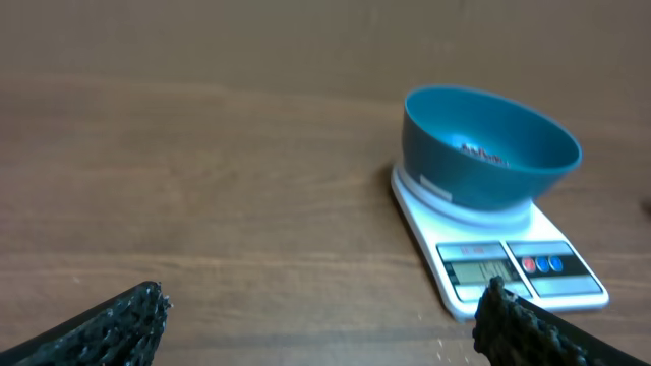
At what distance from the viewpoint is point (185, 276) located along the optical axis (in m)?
0.256

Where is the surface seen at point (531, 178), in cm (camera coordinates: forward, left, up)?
(26.5, -16.5, 0.4)

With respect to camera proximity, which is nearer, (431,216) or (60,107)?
(431,216)

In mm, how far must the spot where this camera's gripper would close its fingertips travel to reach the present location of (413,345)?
176

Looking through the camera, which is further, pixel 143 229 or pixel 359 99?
pixel 359 99

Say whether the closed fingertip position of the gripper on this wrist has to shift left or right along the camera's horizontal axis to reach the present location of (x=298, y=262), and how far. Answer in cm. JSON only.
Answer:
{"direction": "left", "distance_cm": 2.3}

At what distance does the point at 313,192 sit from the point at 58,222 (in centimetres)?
23.2

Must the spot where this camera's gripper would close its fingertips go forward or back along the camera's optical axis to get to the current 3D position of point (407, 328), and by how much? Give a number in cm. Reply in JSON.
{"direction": "forward", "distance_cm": 15.2}

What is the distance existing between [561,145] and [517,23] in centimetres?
34.2

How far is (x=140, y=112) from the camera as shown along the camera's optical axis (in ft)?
1.479

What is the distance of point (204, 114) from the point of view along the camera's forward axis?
47.1 cm

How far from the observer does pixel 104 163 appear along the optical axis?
352 mm

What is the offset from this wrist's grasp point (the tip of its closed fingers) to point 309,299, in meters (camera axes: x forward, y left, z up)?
(0.160, 0.012, -0.056)

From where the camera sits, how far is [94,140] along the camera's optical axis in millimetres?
381

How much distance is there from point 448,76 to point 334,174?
0.348 metres

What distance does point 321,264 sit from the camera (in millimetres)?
284

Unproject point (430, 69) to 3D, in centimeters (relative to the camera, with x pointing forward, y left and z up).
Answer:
(58.9, -18.5, 20.4)

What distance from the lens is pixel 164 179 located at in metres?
0.344

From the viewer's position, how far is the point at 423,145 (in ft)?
0.976

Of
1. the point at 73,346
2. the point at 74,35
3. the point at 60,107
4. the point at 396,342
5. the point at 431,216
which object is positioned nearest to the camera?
the point at 73,346

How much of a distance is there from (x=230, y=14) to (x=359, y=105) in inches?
9.76

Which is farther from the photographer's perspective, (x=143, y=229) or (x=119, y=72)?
(x=119, y=72)

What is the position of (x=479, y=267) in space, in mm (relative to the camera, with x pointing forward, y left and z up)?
(282, -131, -72)

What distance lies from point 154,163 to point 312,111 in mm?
253

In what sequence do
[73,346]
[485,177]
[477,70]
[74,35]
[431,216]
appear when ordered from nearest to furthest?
[73,346] → [485,177] → [431,216] → [74,35] → [477,70]

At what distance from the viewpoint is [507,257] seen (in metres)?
0.294
